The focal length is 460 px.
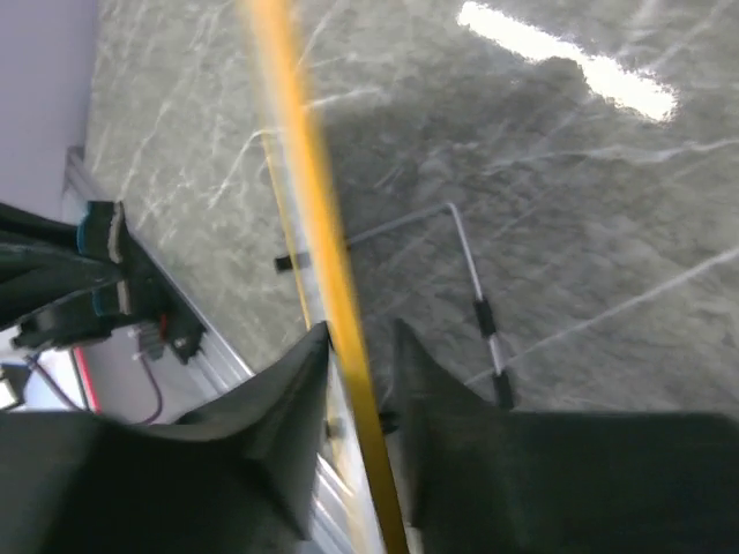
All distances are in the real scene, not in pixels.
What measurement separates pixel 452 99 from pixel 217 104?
262 mm

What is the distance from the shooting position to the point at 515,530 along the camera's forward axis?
28 millimetres

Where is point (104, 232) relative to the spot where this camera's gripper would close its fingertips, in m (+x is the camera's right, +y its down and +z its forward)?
(-0.144, -0.042, 0.096)

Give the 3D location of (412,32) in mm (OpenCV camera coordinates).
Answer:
(23, -164, 306)

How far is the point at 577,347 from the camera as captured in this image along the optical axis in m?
0.272

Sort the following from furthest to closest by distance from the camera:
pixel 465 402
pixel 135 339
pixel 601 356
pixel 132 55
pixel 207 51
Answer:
pixel 135 339 → pixel 132 55 → pixel 207 51 → pixel 601 356 → pixel 465 402

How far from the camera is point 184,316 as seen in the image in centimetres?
54.0

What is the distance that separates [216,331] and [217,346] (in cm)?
1.7

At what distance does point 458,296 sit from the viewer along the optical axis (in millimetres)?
316

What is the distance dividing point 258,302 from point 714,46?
1.305ft

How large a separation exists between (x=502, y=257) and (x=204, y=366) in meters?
0.398

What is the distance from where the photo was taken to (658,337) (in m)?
0.245

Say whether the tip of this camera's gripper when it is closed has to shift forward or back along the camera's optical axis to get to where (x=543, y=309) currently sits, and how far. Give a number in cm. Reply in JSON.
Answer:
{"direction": "forward", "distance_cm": 13.2}

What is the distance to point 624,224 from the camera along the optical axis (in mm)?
247

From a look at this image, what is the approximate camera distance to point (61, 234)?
0.842 feet

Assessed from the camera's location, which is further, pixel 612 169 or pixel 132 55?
pixel 132 55

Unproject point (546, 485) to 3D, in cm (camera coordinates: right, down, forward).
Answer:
(1.1, 1.4, 3.0)

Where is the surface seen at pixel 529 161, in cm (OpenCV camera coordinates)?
(9.1, -6.9, 27.2)

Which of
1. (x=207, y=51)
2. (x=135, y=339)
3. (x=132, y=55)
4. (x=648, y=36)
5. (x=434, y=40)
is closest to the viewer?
(x=648, y=36)

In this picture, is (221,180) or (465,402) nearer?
(465,402)

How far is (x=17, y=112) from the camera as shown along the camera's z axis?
0.605 meters

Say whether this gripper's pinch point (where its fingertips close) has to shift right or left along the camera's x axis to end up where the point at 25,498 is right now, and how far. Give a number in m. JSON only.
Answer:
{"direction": "left", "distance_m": 0.018}

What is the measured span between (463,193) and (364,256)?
3.91 inches

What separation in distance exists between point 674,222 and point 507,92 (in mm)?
120

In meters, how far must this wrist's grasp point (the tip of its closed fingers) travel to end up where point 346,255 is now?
0.228

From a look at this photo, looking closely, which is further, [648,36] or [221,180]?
[221,180]

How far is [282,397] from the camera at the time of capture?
0.273ft
